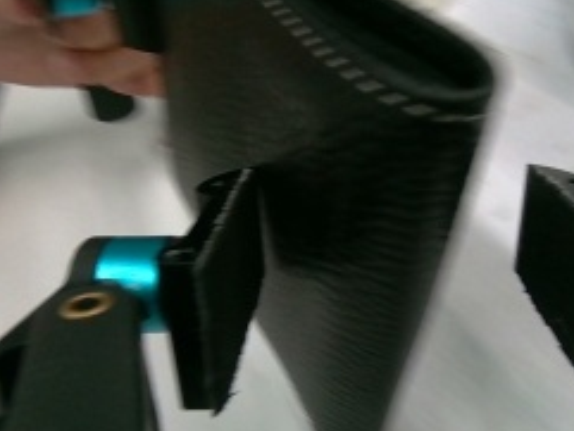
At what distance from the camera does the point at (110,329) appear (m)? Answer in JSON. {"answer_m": 0.068}
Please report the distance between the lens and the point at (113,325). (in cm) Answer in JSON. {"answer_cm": 6.9}
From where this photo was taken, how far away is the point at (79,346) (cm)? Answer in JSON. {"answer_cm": 6.6}
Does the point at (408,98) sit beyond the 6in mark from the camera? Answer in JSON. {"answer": false}
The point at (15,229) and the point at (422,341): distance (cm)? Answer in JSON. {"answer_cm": 22.6}
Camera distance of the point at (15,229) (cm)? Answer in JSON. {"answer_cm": 28.4}
